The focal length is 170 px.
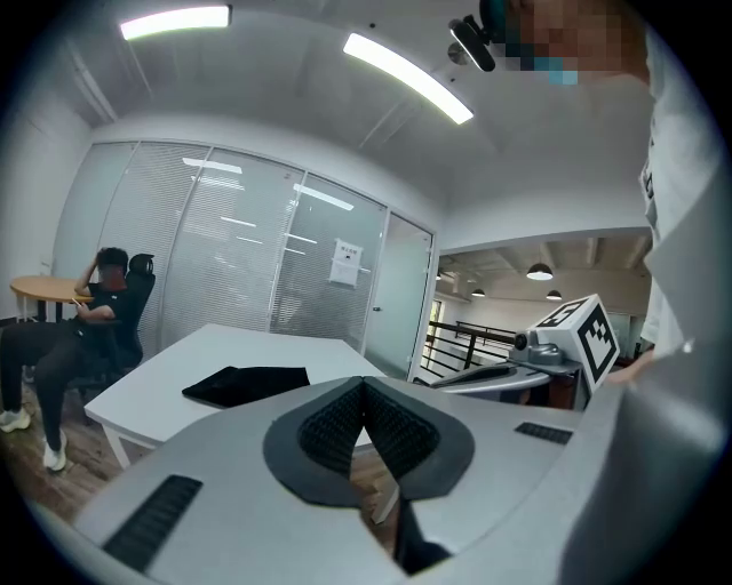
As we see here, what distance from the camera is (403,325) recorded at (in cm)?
235.4

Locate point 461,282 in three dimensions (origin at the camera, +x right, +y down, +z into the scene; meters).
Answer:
(2.844, -0.261, 4.867)

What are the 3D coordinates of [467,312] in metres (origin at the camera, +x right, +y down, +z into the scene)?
(3.244, 0.690, 5.167)

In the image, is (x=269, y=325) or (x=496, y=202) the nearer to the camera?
(x=269, y=325)

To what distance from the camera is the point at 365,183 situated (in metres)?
2.005

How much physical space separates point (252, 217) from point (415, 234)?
2.104 meters

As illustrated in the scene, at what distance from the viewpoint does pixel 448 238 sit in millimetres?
2549

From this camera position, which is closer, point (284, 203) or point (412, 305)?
point (284, 203)

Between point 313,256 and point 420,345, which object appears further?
point 420,345

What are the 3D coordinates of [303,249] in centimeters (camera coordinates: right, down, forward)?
(-64.1, -42.1, 165.4)

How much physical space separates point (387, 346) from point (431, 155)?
10.332ft

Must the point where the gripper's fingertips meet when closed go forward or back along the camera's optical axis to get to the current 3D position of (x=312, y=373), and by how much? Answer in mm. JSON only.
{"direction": "forward", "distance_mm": 570}

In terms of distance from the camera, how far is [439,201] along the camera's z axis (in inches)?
104.13

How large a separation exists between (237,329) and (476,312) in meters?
5.893

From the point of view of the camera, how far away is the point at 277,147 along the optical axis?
1476 mm

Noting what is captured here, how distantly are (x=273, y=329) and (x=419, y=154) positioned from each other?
330.7 cm

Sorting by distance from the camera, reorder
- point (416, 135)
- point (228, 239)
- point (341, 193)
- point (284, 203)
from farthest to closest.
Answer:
1. point (416, 135)
2. point (341, 193)
3. point (284, 203)
4. point (228, 239)

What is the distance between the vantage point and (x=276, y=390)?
412 millimetres

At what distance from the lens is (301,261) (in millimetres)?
1650

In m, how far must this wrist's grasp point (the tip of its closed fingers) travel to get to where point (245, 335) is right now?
1.131

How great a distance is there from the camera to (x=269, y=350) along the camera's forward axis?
806mm

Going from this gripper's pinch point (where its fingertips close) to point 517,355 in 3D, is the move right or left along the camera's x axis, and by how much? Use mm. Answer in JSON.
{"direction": "right", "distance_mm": 156}

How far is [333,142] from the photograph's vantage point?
5.872 feet

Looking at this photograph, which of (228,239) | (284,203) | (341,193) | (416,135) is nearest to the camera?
(228,239)

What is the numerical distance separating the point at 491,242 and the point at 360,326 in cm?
201.4

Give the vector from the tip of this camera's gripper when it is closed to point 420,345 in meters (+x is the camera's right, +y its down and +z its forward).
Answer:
(0.775, 0.755, 2.338)

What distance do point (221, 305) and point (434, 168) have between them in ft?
11.901
